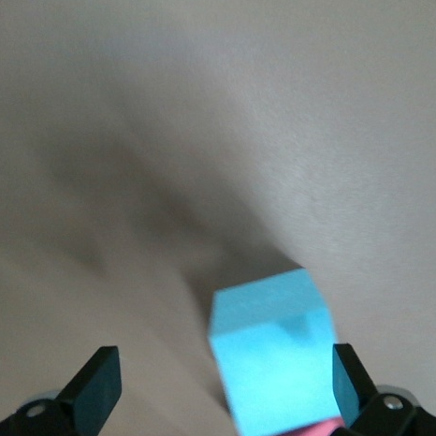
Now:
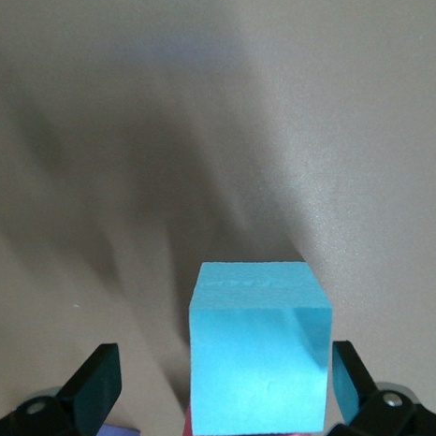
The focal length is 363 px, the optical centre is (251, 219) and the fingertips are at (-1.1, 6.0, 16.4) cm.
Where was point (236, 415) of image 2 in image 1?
[272, 417]
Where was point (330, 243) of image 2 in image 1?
[327, 248]
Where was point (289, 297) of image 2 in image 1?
[291, 306]
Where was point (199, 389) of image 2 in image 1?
[234, 401]
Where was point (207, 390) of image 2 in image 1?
[241, 400]
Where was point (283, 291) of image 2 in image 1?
[286, 301]
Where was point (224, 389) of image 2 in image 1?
[255, 396]
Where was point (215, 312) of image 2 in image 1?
[230, 334]
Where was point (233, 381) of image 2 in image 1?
[260, 388]
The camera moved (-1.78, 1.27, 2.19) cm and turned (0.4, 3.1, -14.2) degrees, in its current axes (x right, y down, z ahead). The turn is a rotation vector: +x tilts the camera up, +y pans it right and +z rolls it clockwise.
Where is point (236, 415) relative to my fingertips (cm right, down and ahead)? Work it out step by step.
In image 1: (272, 417)
Lens distortion: small
Without the rotation = (272, 417) rotated by (-0.4, -3.1, 14.2) degrees = (203, 417)
Shift in x = 203 - 236 = -33 px
Pixels from centre = 203 - 251 = -48 px
Depth = (focal length * move right - pixels from centre * move ahead) / shift = (363 * (-1.78) - (-48) * 2.19) / (-33) = (-646.14 - (-105.12)) / (-33) = -541.02 / (-33) = 16.4 cm
Right of the camera = (x - centre x) * depth / focal length = (236 - 251) * 16.4 / 363 = -0.7 cm
Down from the camera = (y - centre y) * depth / focal length = (415 - 219) * 16.4 / 363 = 8.9 cm
Offset = (right, down, depth) - fingertips = (-0.7, 8.9, 16.4) - (-1.1, 6.0, 16.4) = (0.4, 2.9, 0.0) cm
Between the fingers? no
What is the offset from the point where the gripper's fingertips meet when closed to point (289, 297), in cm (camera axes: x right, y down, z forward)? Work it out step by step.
In image 1: (291, 306)
Lens distortion: small
Without the rotation = (291, 306) rotated by (-0.4, -3.1, 14.2) degrees = (249, 313)
Shift in x = 249 - 289 = -40 px
Pixels from centre = 249 - 251 = -2 px
Depth = (focal length * move right - pixels from centre * move ahead) / shift = (363 * (-1.78) - (-2) * 2.19) / (-40) = (-646.14 - (-4.38)) / (-40) = -641.76 / (-40) = 16.0 cm
Right of the camera = (x - centre x) * depth / focal length = (289 - 251) * 16.0 / 363 = 1.7 cm
Down from the camera = (y - centre y) * depth / focal length = (297 - 219) * 16.0 / 363 = 3.4 cm
Offset = (right, down, depth) - fingertips = (1.7, 3.4, 16.0) - (-1.1, 6.0, 16.4) = (2.8, -2.6, -0.4) cm
Between the fingers? no
